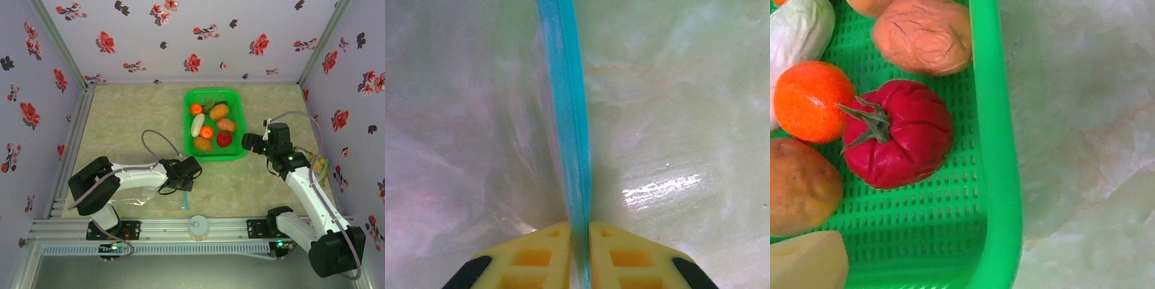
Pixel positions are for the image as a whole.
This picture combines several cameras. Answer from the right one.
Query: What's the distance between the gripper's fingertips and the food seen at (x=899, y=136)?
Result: around 14.8 centimetres
